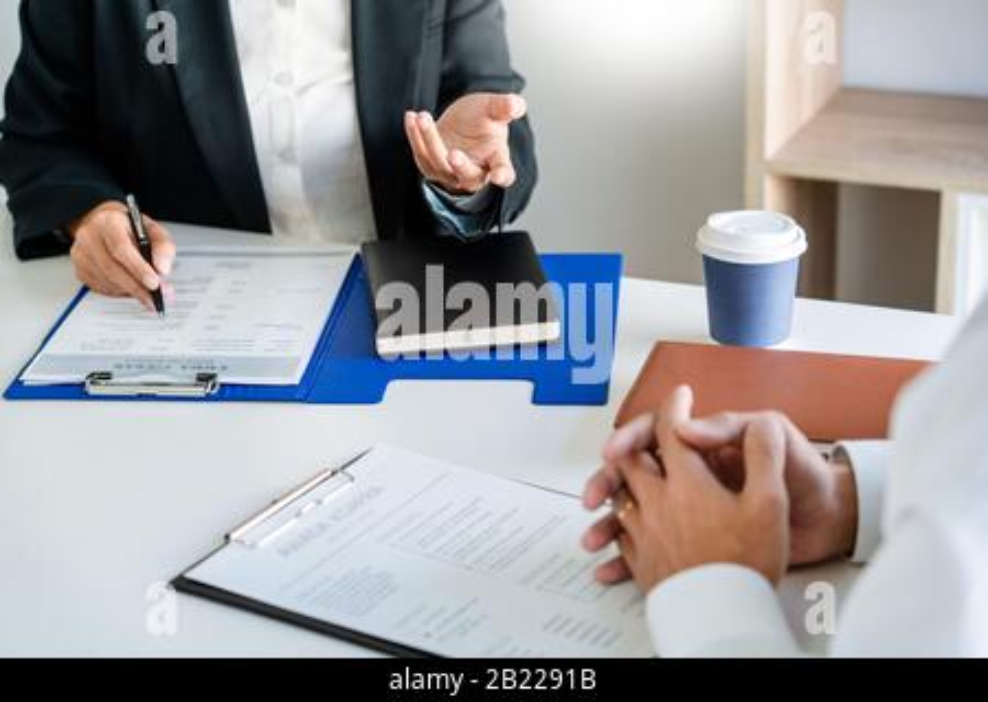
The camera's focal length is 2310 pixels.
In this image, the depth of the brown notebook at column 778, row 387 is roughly 1.5m.
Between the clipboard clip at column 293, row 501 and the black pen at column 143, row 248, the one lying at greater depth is the black pen.
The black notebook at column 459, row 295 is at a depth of 1.7m.
